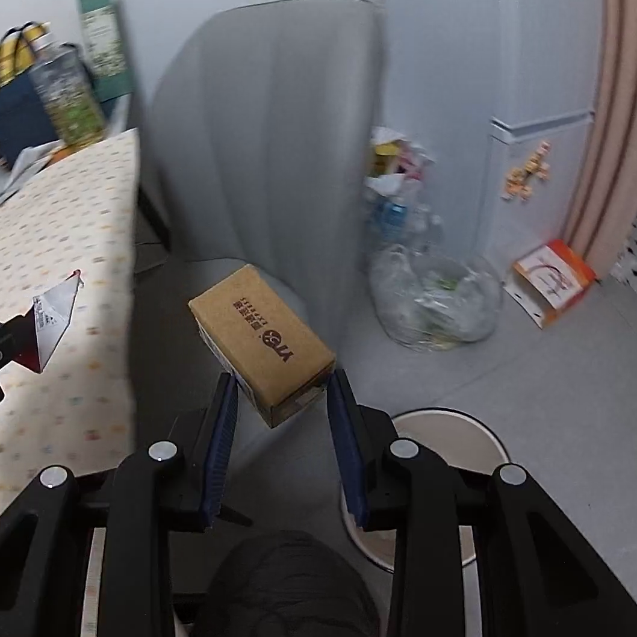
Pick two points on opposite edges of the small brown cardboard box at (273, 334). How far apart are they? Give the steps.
Actual size: about 2.8 cm
Endpoints: (229, 368), (299, 315)
Size in pixels = sqrt((299 - 229)^2 + (368 - 315)^2) = 88 px
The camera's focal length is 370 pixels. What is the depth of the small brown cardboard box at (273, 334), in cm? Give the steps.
Depth = focal length * actual size / size in pixels = 370 * 2.8 / 88 = 11.8 cm
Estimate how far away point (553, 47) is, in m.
0.515
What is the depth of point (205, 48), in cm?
52.4
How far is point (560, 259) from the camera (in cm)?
95.3
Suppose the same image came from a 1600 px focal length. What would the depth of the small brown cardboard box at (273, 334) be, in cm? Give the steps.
Depth = focal length * actual size / size in pixels = 1600 * 2.8 / 88 = 50.9 cm
